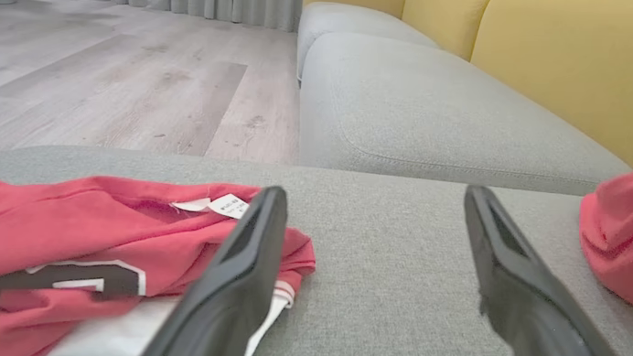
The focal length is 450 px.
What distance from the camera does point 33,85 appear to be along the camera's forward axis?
1.653 m

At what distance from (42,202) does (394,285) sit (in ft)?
0.659

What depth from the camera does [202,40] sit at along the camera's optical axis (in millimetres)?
2769

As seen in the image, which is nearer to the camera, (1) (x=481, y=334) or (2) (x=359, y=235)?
(1) (x=481, y=334)

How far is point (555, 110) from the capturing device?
105.4 centimetres

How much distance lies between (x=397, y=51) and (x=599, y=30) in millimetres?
525

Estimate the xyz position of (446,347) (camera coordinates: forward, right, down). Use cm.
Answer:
(24.8, 7.4, 9.7)

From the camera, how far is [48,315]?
0.197 meters

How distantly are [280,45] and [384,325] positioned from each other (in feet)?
9.583

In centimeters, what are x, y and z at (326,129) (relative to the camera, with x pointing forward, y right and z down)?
(75.7, 1.9, -8.2)

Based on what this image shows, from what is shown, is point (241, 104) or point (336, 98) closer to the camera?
point (336, 98)

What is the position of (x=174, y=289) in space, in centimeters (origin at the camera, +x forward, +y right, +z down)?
(23.7, -7.1, 5.6)

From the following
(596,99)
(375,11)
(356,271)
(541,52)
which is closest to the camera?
(356,271)

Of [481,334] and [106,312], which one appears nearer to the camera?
[106,312]

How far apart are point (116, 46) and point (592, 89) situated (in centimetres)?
215.3

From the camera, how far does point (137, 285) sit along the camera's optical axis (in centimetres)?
21.9

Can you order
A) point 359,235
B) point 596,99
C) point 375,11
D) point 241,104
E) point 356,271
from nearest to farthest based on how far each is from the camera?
1. point 356,271
2. point 359,235
3. point 596,99
4. point 241,104
5. point 375,11

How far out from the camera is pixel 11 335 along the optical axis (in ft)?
0.638

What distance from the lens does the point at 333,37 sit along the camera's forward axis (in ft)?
4.834

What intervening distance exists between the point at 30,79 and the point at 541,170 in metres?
1.749

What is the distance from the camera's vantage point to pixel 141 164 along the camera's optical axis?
39.4cm

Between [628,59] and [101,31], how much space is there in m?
2.539

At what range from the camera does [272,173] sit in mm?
423
